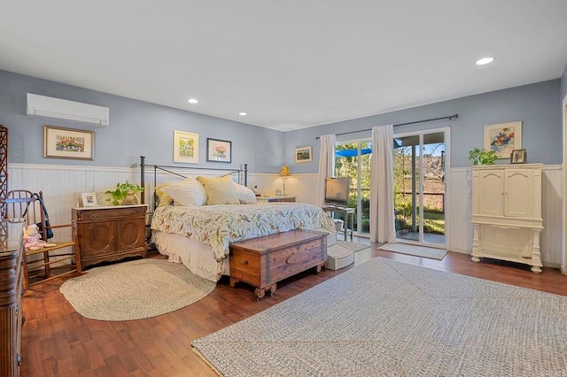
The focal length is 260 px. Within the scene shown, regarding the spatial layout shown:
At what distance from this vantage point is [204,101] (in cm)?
437

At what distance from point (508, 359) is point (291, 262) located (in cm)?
182

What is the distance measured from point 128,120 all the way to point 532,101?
235 inches

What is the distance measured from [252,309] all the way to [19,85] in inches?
157

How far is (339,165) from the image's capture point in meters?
5.93

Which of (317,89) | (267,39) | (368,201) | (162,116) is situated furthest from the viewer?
(368,201)

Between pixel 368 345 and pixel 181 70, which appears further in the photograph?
pixel 181 70

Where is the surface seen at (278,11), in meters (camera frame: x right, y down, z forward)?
(-0.04, -1.44, 2.13)

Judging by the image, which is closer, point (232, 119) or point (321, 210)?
point (321, 210)

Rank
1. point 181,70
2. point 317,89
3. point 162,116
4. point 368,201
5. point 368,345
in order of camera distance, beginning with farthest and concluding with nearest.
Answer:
point 368,201 > point 162,116 > point 317,89 > point 181,70 > point 368,345

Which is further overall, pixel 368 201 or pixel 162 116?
pixel 368 201

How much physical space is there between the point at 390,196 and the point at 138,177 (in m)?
4.43

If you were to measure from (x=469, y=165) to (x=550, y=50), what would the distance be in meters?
1.79

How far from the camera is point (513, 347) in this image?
1783 millimetres

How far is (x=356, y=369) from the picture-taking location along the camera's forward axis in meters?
1.56

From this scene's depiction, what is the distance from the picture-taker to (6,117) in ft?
10.5

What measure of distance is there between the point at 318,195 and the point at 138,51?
4275mm

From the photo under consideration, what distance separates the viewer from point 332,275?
3.20 metres

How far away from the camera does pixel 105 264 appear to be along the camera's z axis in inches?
141

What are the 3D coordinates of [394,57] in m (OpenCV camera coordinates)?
(1.22, -1.44, 2.88)

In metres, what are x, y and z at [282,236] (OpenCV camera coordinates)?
(-0.02, 0.58, 3.14)

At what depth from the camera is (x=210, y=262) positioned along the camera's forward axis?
3.00 m

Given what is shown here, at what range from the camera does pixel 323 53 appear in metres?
2.80
